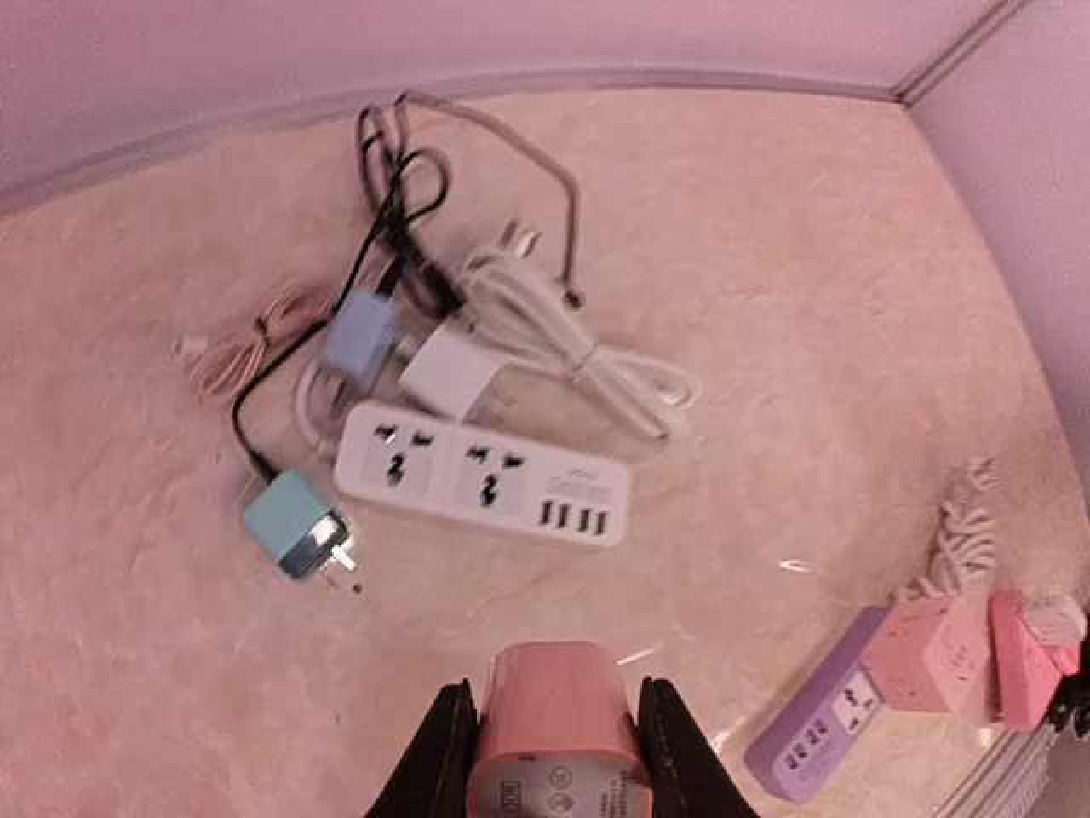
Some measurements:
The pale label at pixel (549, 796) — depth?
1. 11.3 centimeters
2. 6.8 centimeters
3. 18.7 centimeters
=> 2
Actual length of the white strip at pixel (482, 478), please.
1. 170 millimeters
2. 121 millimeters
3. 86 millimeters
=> 1
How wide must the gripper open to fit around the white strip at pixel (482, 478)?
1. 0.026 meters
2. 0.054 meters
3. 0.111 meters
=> 2
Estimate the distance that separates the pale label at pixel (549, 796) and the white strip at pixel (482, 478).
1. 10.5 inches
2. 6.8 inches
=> 1
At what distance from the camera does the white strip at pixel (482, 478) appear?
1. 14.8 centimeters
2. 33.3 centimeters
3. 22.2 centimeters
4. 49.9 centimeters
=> 2
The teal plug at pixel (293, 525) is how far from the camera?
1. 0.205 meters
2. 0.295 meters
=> 2
